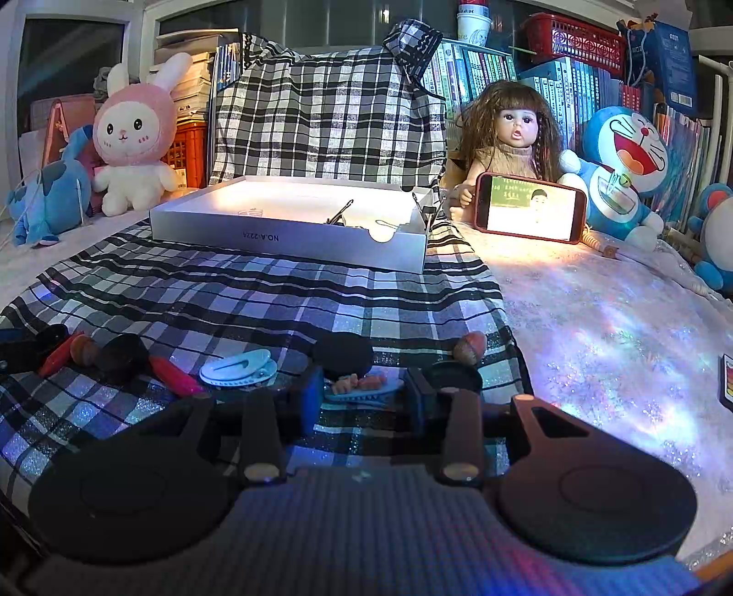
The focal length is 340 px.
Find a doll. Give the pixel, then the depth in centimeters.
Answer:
(513, 133), 42.2 centimeters

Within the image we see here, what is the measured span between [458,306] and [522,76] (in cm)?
58.9

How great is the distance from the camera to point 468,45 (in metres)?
0.507

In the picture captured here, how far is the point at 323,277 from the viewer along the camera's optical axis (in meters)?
0.271

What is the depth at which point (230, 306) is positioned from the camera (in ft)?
0.731

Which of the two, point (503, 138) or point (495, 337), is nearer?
point (495, 337)

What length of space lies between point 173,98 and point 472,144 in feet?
1.784

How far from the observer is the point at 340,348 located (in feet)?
0.624

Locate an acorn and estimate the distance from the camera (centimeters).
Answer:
(469, 346), 18.4 centimeters

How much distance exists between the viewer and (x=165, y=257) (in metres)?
0.301

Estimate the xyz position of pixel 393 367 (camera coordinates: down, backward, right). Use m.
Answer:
(0.042, -0.184, 0.017)

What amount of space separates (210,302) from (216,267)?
0.062m

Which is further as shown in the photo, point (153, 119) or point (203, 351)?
point (153, 119)

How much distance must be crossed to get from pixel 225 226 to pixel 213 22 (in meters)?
0.872

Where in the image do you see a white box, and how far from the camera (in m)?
[293, 234], 0.302 m

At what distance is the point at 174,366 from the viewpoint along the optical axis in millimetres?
158

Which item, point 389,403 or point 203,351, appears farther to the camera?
point 203,351

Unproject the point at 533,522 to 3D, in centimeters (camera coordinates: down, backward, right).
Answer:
(3.6, -3.9, 2.7)

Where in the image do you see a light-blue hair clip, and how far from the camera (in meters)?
(362, 387), 0.151 meters

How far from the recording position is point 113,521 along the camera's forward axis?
3.4 cm

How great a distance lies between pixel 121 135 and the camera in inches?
16.45

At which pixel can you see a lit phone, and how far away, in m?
[531,208], 0.410 m
